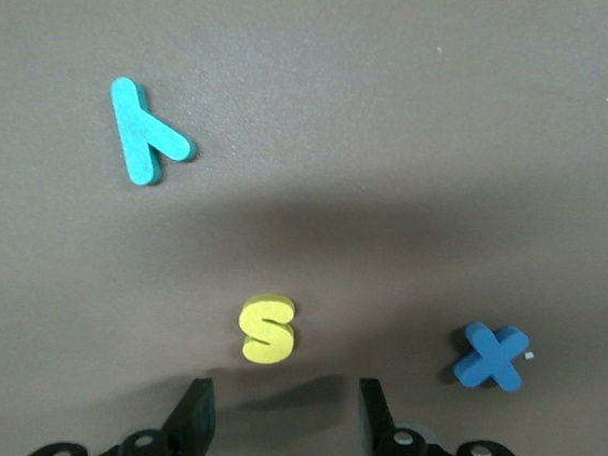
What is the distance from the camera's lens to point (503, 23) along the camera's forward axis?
0.483 ft

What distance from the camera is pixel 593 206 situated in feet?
0.514

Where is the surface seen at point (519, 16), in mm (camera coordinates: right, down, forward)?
(76, -74, 147)

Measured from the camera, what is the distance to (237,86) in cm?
14.8

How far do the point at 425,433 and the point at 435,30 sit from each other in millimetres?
156

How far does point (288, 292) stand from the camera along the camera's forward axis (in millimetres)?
159

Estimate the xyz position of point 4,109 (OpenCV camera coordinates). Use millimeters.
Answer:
(-104, -41, 148)

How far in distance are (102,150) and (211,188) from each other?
0.041 m

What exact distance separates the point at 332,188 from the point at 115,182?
7.8 cm

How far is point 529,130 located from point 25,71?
0.588ft

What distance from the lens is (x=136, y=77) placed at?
0.483 ft

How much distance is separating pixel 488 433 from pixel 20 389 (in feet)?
0.619

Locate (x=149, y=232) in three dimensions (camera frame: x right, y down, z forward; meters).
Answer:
(-0.057, 0.002, 0.155)

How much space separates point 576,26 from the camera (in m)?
0.148

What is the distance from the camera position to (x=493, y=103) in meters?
0.151

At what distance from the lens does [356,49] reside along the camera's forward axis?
14.8cm

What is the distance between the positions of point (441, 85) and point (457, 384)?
11.6 cm

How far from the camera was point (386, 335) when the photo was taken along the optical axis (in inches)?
6.38
